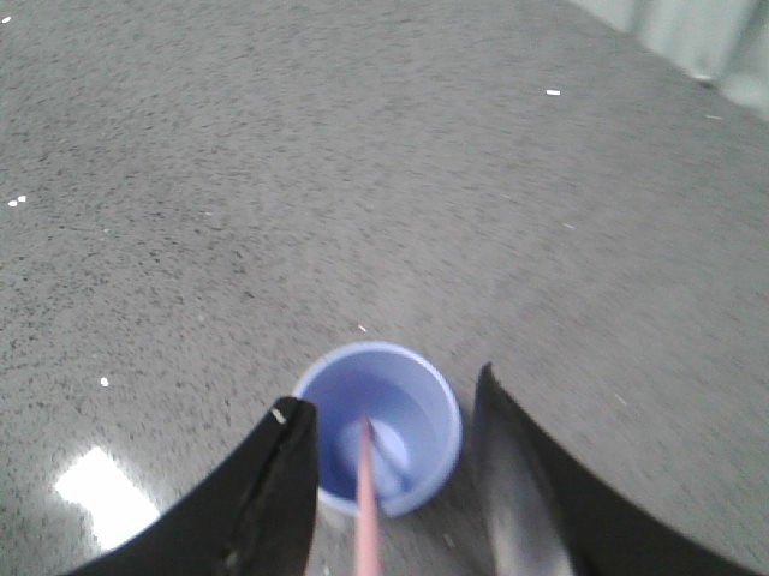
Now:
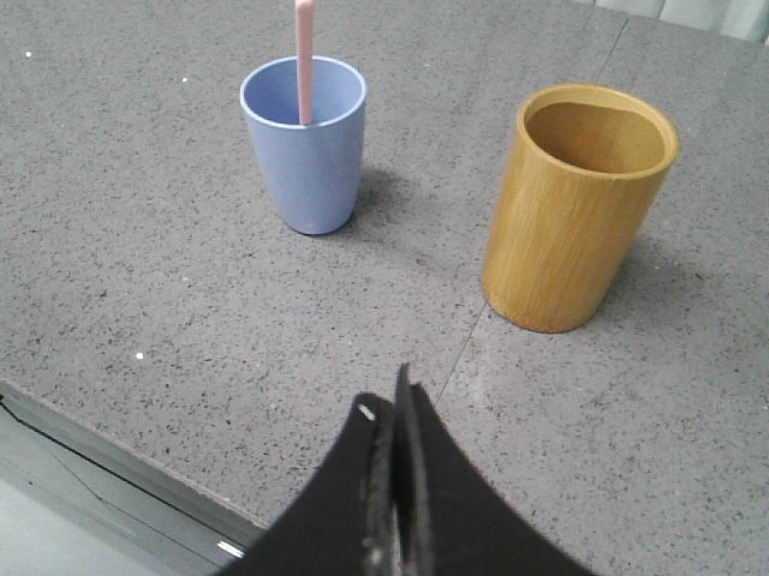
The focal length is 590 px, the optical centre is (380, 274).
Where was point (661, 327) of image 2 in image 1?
out of view
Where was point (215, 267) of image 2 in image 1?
hidden
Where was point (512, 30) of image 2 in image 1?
[695, 182]
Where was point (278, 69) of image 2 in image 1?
[353, 360]
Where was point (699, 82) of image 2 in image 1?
out of view
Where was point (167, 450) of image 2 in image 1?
out of view
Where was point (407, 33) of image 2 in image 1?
[555, 155]
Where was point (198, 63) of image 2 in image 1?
[283, 153]
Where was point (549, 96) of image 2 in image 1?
out of view
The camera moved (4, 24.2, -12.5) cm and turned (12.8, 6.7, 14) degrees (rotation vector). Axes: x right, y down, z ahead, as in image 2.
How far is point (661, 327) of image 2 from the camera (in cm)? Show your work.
Match in image 1: out of view, so can't triangulate
Estimated depth ≈ 38.5 cm
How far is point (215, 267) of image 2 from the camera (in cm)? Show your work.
Match in image 1: hidden, so can't triangulate
Estimated depth ≈ 41.4 cm
